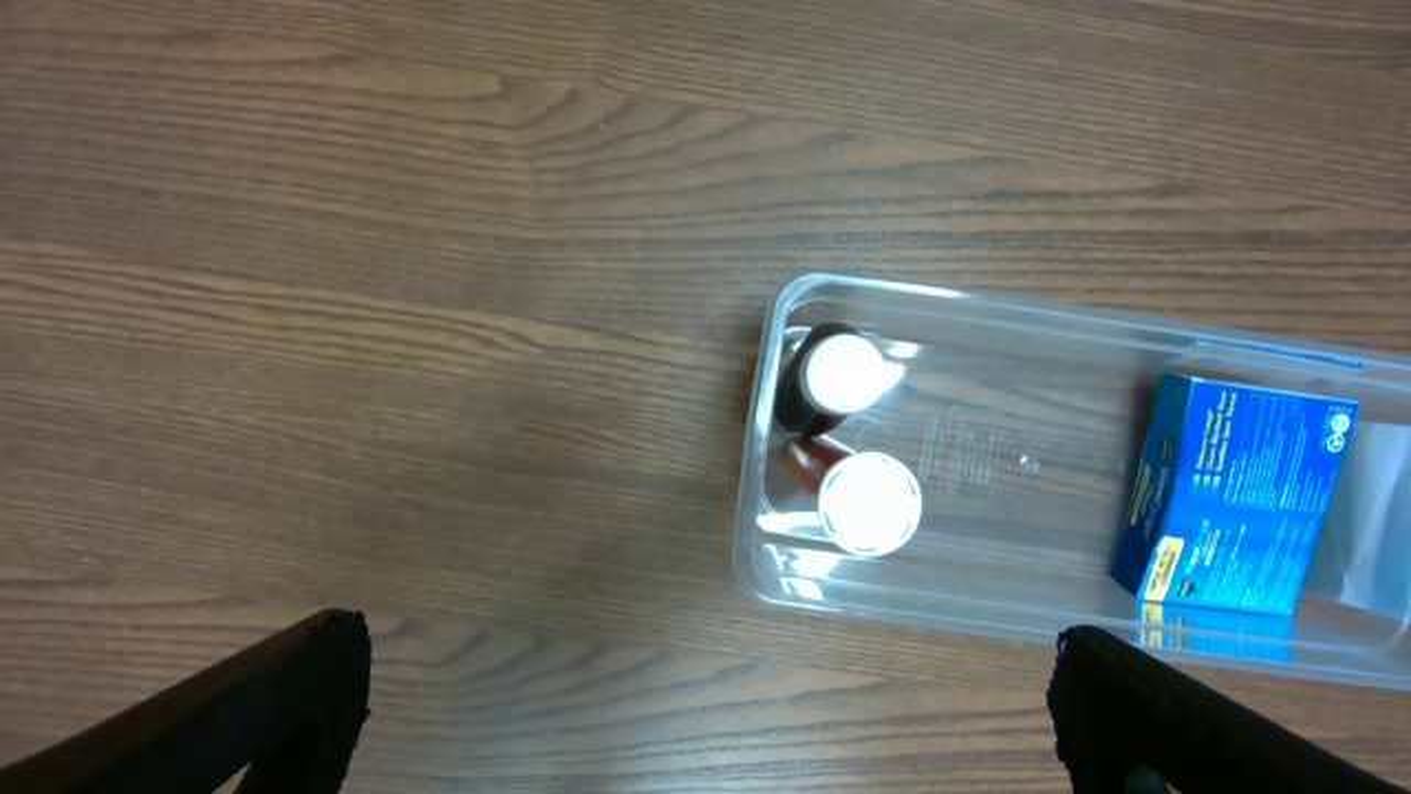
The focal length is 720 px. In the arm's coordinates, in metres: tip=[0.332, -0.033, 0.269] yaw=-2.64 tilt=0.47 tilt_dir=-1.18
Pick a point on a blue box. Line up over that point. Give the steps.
Blue box: pixel (1242, 453)
Going straight down, the gripper lands at: (675, 470)
Error right in the image ≈ 0.272 m
Error up in the image ≈ 0.014 m
Image right, in the arm's axes = (cos(yaw), sin(yaw)) = (cos(-2.64), sin(-2.64)) = (-0.877, -0.481)
Image up, in the arm's axes = (-sin(yaw), cos(yaw)) = (0.481, -0.877)
Move = error right × image right + error up × image up = 0.272 × (-0.877, -0.481) + 0.014 × (0.481, -0.877) = (-0.232, -0.143) m
New position = tip + move = (0.332, -0.033) + (-0.232, -0.143) = (0.100, -0.176) m
Distance to move = √((-0.232)² + (-0.143)²) = 0.273 m
Lined up already (within 0.02 m)? 0.273 ≥ 0.02, so no
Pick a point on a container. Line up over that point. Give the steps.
Container: pixel (1010, 409)
Going straight down, the gripper lands at: (675, 470)
Error right in the image ≈ 0.178 m
Error up in the image ≈ 0.034 m
Image right, in the arm's axes = (cos(yaw), sin(yaw)) = (cos(-2.64), sin(-2.64)) = (-0.877, -0.481)
Image up, in the arm's axes = (-sin(yaw), cos(yaw)) = (0.481, -0.877)
Move = error right × image right + error up × image up = 0.178 × (-0.877, -0.481) + 0.034 × (0.481, -0.877) = (-0.140, -0.115) m
New position = tip + move = (0.332, -0.033) + (-0.140, -0.115) = (0.192, -0.148) m
Distance to move = √((-0.140)² + (-0.115)²) = 0.181 m
Lined up already (within 0.02 m)? 0.181 ≥ 0.02, so no
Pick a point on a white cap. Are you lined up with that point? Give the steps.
White cap: pixel (869, 492)
Going straight down, the gripper lands at: (675, 470)
Error right in the image ≈ 0.062 m
Error up in the image ≈ 0.005 m (measured in the arm's xy plane; from this camera angle, the point appears below the landing spot)
Image right, in the arm's axes = (cos(yaw), sin(yaw)) = (cos(-2.64), sin(-2.64)) = (-0.877, -0.481)
Image up, in the arm's axes = (-sin(yaw), cos(yaw)) = (0.481, -0.877)
Move = error right × image right + error up × image up = 0.062 × (-0.877, -0.481) + 0.005 × (0.481, -0.877) = (-0.052, -0.034) m
New position = tip + move = (0.332, -0.033) + (-0.052, -0.034) = (0.280, -0.067) m
Distance to move = √((-0.052)² + (-0.034)²) = 0.062 m
Lined up (within 0.02 m)? 0.062 ≥ 0.02, so no
